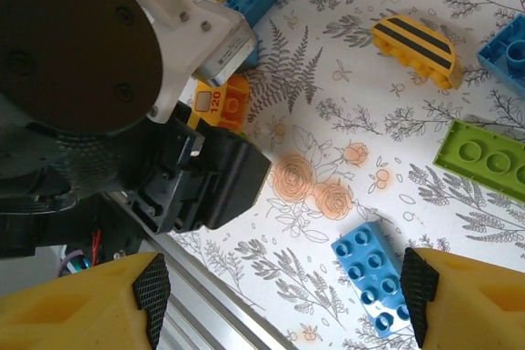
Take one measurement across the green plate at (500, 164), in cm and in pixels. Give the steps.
Actual span ≈ 3.1 cm
Edge pixels: (492, 189), (513, 140)
Span in the image = √((513 - 492)² + (189 - 140)²) = 53 px
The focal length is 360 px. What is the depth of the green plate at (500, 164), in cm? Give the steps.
Distance = focal length · actual span / span in the image = 360 · 3.1 / 53 = 21.1 cm
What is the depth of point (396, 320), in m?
0.211
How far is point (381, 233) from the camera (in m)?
0.239
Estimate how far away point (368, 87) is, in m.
0.269
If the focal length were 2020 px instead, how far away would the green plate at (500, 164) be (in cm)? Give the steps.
Distance = focal length · actual span / span in the image = 2020 · 3.1 / 53 = 118.2 cm
